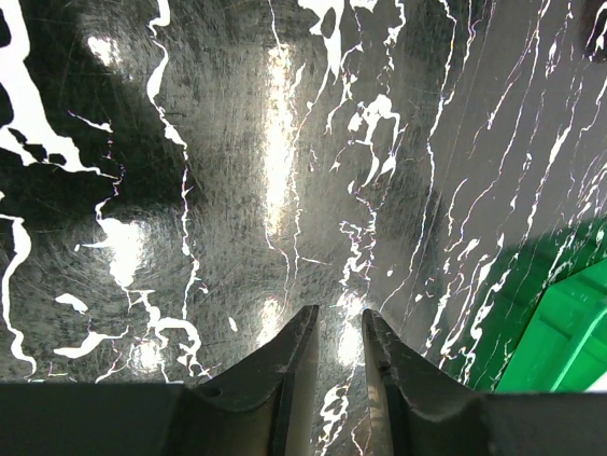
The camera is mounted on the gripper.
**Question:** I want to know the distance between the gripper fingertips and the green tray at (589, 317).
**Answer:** approx. 369 mm

